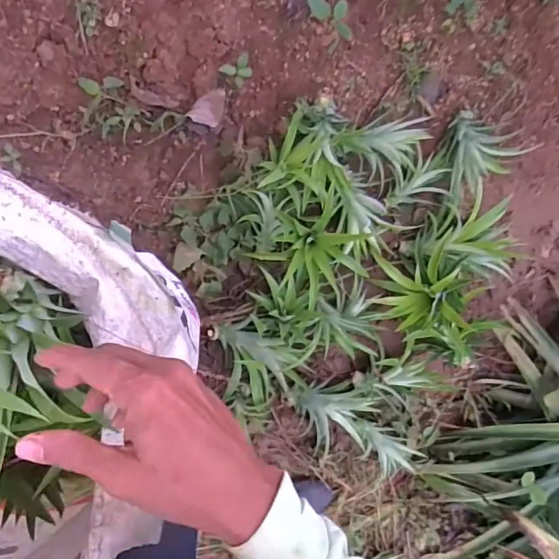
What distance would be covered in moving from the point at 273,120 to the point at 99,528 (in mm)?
877

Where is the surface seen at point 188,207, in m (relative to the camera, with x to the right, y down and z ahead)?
(-0.193, -0.152, 1.038)

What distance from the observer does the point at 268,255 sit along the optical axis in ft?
3.584

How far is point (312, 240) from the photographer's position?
1.035 meters

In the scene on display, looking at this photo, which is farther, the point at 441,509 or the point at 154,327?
the point at 441,509

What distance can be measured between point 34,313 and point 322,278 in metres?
0.675

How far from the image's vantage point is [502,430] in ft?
3.861

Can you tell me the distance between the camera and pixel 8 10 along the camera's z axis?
82.9cm

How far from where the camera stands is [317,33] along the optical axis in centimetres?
99.1

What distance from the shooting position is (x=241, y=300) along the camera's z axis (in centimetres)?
113.8

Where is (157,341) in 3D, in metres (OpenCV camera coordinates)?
(-0.120, 0.061, 0.480)

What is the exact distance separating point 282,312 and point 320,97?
455mm

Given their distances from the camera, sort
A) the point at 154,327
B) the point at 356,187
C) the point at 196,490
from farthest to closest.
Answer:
the point at 356,187 → the point at 154,327 → the point at 196,490

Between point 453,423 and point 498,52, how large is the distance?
2.974 ft

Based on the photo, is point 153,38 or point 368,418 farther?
point 368,418

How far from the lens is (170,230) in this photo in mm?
1038

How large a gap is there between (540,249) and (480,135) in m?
0.451

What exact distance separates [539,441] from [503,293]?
365 millimetres

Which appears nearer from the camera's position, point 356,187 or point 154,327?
point 154,327

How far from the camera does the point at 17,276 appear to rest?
1.544 feet

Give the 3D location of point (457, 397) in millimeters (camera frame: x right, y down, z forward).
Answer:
(455, 301, 1250)

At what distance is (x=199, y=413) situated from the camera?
0.974ft

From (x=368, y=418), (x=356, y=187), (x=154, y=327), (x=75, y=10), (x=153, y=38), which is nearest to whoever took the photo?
(x=154, y=327)
